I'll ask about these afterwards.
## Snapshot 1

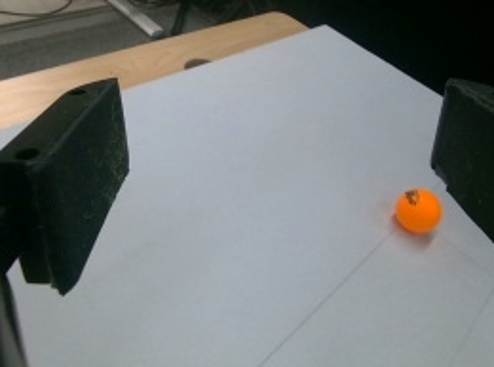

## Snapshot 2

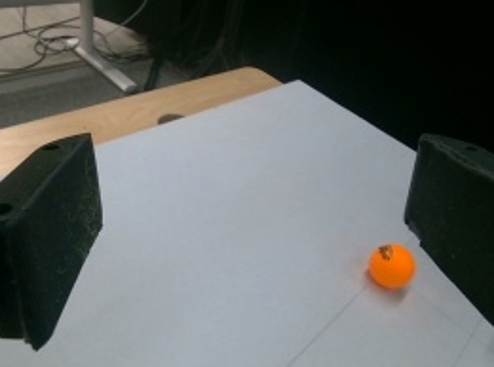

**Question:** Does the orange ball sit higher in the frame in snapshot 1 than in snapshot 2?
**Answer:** yes

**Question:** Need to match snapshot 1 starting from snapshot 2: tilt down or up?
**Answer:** down

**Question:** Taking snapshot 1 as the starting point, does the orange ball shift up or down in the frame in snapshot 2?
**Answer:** down

